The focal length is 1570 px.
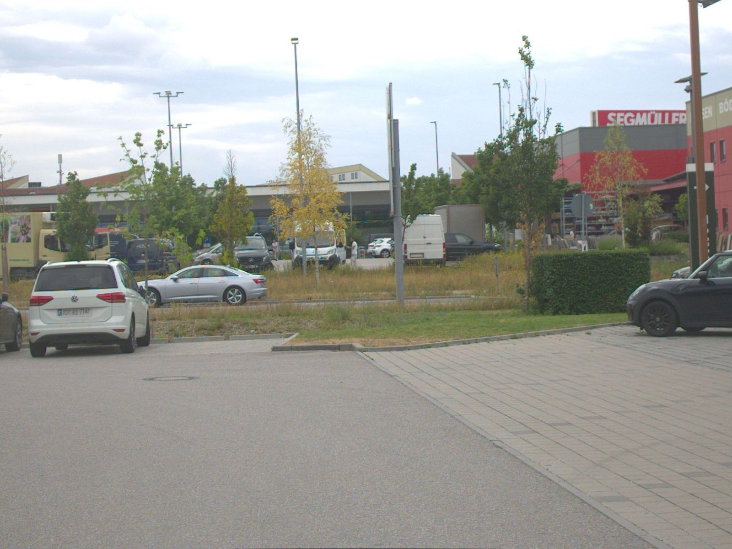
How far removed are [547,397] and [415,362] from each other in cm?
554

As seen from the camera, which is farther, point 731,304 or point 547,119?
point 547,119

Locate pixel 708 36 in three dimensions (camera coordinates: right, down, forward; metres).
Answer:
(6.27, -4.32, 28.72)

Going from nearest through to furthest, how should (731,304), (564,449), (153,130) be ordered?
(564,449), (731,304), (153,130)

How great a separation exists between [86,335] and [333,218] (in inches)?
1473

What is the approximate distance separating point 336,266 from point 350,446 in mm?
58510

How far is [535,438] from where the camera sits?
42.4 feet

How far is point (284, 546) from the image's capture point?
26.8ft

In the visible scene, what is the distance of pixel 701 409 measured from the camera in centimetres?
1476

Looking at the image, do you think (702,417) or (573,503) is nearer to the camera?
(573,503)

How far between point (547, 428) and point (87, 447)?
13.1 ft

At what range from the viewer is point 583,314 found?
109ft

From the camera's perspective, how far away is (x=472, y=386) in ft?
58.2

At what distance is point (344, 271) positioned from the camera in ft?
232

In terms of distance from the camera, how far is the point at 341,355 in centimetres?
2349

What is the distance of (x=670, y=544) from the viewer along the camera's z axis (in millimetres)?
8206

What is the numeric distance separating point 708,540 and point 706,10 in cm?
2174

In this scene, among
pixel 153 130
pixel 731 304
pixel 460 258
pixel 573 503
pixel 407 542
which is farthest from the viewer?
pixel 460 258

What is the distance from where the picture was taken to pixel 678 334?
85.7 feet

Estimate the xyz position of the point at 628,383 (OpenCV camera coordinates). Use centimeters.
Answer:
(296, 122, 1770)

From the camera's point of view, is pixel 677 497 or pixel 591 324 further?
pixel 591 324

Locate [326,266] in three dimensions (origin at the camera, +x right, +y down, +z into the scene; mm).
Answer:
(-1756, -367, 70735)

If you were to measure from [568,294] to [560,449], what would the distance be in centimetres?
2308
